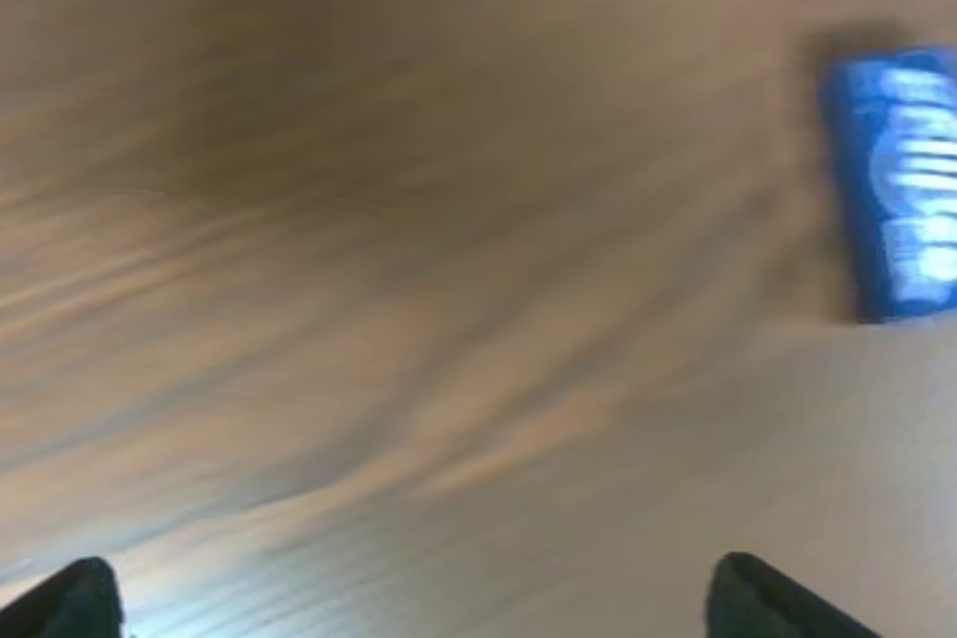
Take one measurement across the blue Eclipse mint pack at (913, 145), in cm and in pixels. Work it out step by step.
True span ~ 7.5 cm
Opposite edges: (898, 52), (940, 312)
Span in the image = sqrt((940 - 898)**2 + (312 - 52)**2) = 263 px
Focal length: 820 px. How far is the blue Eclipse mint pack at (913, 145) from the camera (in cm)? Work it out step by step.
Depth = focal length * true span / span in the image = 820 * 7.5 / 263 = 23.4 cm
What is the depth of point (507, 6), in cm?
23.5
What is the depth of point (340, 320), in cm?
22.2
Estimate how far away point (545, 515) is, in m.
0.230
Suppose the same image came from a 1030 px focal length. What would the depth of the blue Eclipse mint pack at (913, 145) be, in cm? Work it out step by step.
Depth = focal length * true span / span in the image = 1030 * 7.5 / 263 = 29.4 cm
